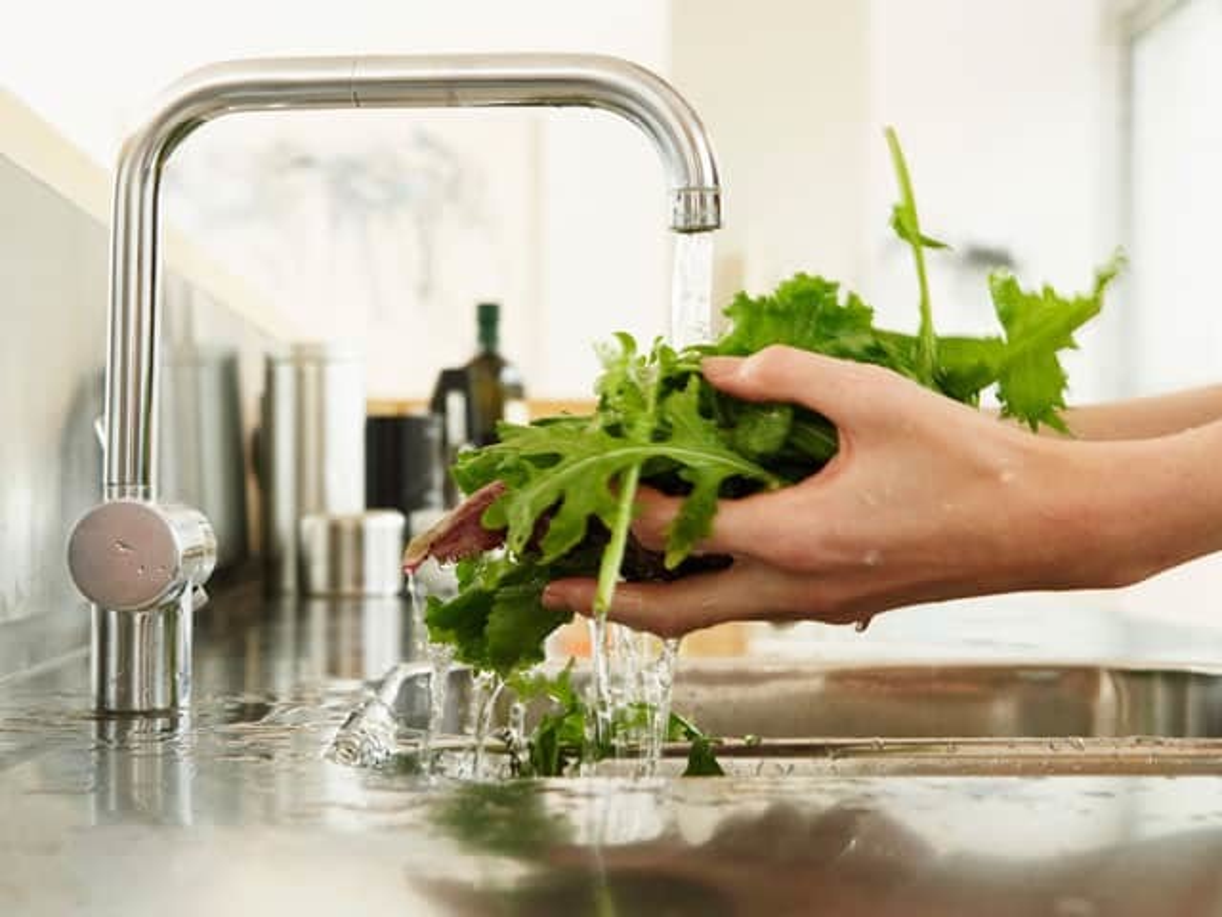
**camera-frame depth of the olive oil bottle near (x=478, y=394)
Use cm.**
219.2 centimetres

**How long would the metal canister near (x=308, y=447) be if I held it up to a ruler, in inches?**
7.7 inches

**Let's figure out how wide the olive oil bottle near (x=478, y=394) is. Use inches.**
3.1 inches

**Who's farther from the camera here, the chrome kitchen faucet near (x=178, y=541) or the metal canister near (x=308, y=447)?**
The metal canister

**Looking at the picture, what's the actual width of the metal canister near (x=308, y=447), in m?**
0.080 metres

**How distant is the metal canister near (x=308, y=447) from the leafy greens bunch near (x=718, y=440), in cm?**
107.8 centimetres

